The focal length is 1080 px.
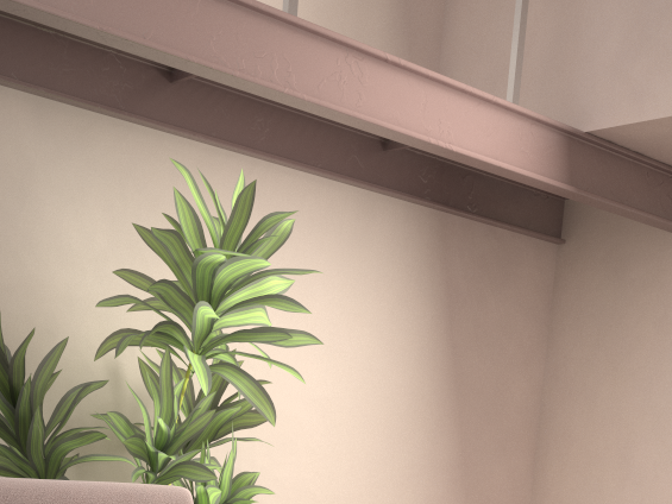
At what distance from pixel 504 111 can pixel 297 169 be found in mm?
791

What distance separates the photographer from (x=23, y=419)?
10.2 ft

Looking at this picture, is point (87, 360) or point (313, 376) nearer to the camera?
point (87, 360)

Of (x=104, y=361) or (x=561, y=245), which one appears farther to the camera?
(x=561, y=245)

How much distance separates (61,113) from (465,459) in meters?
2.03

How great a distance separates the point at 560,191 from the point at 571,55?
0.48 meters

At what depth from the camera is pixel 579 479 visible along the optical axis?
4.59 metres

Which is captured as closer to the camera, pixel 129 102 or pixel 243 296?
pixel 243 296

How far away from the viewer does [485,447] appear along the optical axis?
4659mm

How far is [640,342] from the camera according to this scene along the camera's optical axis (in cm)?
447

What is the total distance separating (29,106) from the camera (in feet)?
12.0

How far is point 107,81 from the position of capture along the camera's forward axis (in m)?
3.80

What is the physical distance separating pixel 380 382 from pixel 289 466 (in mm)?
530

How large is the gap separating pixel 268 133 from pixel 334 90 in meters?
0.72

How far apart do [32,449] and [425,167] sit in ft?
6.80

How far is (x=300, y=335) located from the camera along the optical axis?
128 inches

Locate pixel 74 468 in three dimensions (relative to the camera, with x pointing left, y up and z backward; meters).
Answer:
(0.86, -0.69, -3.60)

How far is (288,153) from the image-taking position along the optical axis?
13.7 ft

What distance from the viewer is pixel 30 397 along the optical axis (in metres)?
3.12

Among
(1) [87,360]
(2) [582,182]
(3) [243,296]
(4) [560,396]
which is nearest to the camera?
(3) [243,296]

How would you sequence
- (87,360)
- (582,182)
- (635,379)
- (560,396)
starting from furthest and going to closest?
(560,396), (635,379), (582,182), (87,360)

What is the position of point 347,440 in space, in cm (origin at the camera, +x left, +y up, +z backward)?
(-3, -70, -424)

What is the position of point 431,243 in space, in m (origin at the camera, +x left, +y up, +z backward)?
(-0.38, 0.04, -4.54)
